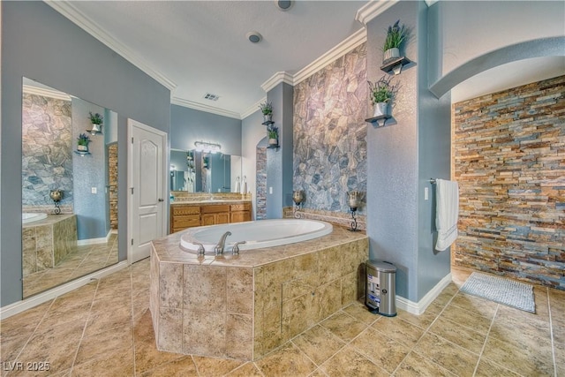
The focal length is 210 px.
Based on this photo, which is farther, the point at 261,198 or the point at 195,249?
the point at 261,198

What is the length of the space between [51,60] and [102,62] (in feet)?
1.98

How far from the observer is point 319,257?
1775 millimetres

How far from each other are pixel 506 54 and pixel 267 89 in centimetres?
308

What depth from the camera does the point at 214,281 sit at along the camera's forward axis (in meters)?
1.42

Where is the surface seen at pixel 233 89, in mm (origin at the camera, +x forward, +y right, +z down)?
(4027, -919, -1855)

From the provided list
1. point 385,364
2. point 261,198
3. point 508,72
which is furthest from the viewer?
point 261,198

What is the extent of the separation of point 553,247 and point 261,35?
4.23 m

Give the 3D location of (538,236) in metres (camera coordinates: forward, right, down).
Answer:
(2.57, 3.07, 0.57)

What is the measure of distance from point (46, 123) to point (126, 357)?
7.61ft

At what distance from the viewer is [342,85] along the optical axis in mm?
2904

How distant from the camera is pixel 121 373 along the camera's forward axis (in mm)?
1301

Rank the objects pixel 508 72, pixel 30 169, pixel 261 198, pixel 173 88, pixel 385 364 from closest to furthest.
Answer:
pixel 385 364
pixel 30 169
pixel 508 72
pixel 173 88
pixel 261 198

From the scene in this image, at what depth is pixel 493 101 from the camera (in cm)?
288

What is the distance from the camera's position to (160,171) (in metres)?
3.62

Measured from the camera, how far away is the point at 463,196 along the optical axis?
10.3 ft

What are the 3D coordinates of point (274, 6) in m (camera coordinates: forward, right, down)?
(2.18, -0.08, -1.85)

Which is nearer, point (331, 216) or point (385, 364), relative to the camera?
point (385, 364)

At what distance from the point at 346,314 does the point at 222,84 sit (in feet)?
12.8

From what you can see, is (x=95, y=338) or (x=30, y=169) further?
(x=30, y=169)

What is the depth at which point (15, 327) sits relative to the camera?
1.72 m

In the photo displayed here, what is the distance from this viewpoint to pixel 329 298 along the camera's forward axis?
188 centimetres

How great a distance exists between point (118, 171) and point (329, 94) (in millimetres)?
3109
